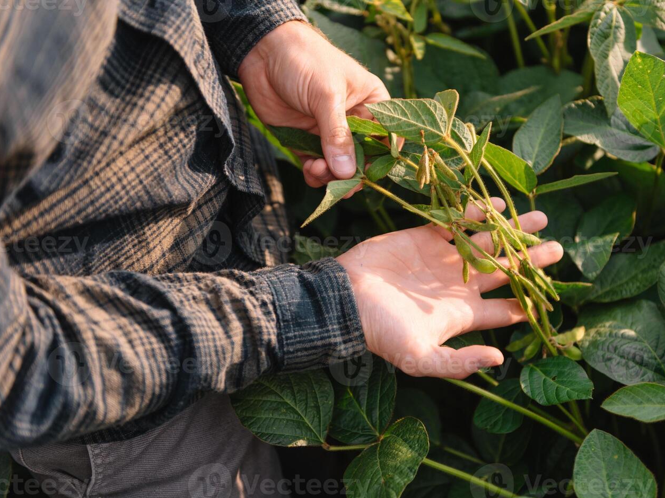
So how far away from us is the shirt cuff at pixel x=315, y=316 in this picture? Answer: The depth is 71.4 cm.
The surface at x=304, y=37 further away than the surface at x=201, y=354? Answer: Yes.
If I'm looking through this camera, how far away is the plant stem at pixel x=517, y=408? Answer: About 75.0 cm from the camera.
Depth to the surface at x=464, y=62, please. Answer: 96.2 cm or so.
how far between the shirt cuff at pixel x=315, y=316 and the plant stem at pixel x=517, y=408 Answer: 19.7 cm or so.
i need the depth for the surface at x=234, y=316 Answer: The camera is 68.2 cm from the surface at x=234, y=316.
Distance between the surface at x=304, y=37 and the surface at x=234, y=316 please Answer: My estimate is 28.4 cm.
